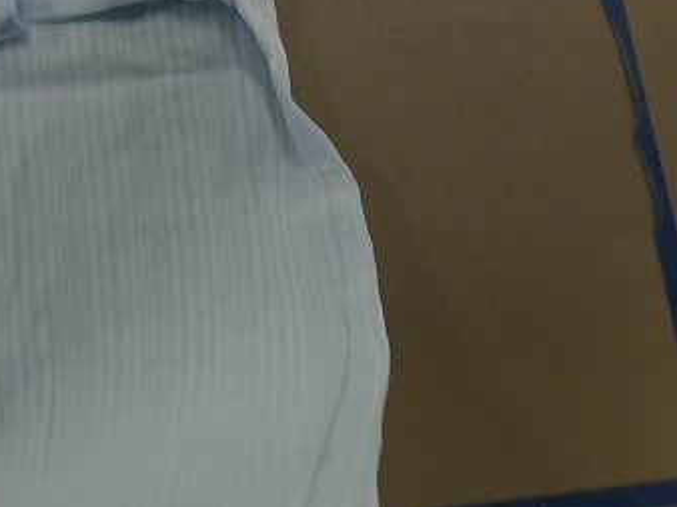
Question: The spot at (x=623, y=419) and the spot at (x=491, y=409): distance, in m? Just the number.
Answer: 0.051

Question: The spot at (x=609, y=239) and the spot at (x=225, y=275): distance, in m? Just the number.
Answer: 0.157

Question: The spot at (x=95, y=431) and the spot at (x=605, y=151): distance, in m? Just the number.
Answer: 0.236

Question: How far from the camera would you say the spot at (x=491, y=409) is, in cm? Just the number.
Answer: 36.7

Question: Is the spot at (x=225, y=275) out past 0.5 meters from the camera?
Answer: No

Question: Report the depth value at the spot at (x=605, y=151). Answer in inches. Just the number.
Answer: 15.6

